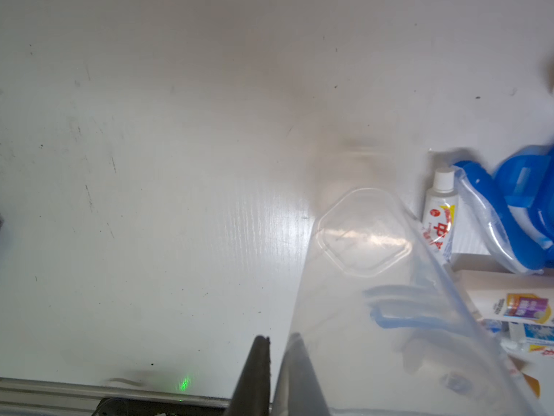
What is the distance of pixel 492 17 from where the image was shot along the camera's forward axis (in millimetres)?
135

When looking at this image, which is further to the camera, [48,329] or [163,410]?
[163,410]

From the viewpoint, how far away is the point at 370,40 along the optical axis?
14.5 centimetres

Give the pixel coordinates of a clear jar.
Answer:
(366, 236)

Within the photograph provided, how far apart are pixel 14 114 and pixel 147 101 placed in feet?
0.35

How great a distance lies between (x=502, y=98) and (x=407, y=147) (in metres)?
0.06

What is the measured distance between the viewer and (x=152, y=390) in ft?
0.98

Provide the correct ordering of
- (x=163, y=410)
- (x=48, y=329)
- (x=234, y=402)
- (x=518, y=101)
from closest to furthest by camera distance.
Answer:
(x=234, y=402) < (x=518, y=101) < (x=48, y=329) < (x=163, y=410)

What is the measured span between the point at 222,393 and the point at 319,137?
297 mm

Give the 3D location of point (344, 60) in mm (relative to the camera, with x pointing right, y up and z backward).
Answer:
(41, 85, -149)

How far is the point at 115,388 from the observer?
306 millimetres

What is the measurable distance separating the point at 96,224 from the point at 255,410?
21.8cm

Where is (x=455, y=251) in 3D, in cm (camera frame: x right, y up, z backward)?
(14.6, -3.3, -19.6)

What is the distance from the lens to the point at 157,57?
0.16 m

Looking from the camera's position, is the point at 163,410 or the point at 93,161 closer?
the point at 93,161

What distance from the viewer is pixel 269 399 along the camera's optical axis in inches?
2.86

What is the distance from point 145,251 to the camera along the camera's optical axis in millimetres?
219

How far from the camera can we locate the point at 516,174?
0.537 ft
